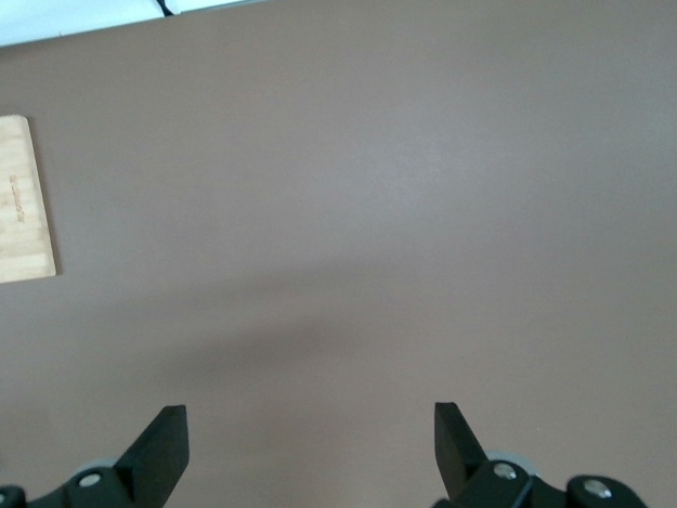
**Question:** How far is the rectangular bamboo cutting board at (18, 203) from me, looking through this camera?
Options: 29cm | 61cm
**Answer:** 61cm

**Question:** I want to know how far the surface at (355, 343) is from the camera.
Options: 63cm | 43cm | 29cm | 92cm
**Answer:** 63cm

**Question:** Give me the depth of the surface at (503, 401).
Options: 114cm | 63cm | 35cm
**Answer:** 63cm

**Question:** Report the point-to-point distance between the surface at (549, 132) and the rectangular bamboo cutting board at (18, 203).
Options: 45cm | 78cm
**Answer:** 78cm

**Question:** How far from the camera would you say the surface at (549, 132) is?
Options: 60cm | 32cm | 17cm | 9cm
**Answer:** 60cm

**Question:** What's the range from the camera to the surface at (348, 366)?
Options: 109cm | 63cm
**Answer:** 63cm

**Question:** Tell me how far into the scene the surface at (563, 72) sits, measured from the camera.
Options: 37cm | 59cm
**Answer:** 59cm

